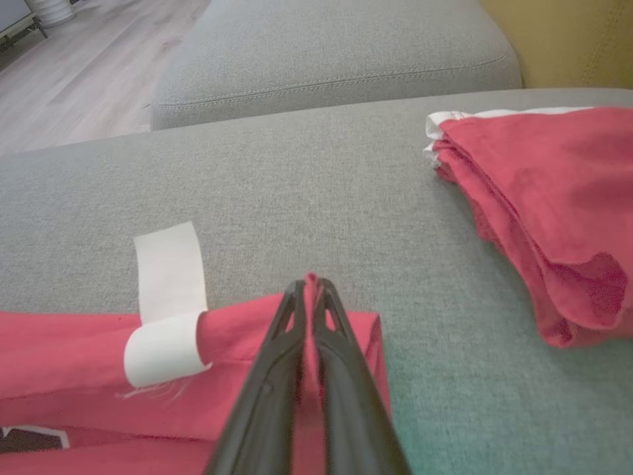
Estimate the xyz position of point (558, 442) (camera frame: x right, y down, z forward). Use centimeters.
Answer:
(9.6, 8.0, 12.1)

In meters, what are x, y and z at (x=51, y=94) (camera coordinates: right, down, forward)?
(-1.254, -0.682, 1.516)

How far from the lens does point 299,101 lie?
45.4 centimetres

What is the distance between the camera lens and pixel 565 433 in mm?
122

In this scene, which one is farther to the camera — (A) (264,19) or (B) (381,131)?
(A) (264,19)

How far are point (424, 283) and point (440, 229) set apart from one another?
0.133ft

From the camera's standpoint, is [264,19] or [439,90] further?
[264,19]

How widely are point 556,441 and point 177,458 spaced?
149 mm

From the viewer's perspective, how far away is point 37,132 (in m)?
1.26

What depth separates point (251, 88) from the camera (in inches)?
18.07

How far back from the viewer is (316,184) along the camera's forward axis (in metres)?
0.23

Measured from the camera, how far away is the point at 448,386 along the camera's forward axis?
0.14 metres

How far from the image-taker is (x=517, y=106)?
0.30 m

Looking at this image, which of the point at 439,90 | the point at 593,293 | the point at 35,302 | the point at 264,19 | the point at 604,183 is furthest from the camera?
the point at 264,19

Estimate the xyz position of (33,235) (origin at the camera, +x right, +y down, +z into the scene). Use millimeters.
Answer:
(-213, -2, 234)

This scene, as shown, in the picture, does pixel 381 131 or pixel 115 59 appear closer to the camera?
pixel 381 131

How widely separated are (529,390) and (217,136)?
0.30 meters

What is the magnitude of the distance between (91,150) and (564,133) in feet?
1.31

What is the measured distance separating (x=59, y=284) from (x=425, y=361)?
220 millimetres

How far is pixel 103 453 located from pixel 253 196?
16.5 centimetres

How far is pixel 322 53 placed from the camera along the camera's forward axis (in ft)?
1.51

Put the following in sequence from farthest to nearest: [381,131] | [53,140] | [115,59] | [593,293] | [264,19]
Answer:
[115,59] > [53,140] > [264,19] > [381,131] > [593,293]

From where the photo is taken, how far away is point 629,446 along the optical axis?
0.385 feet
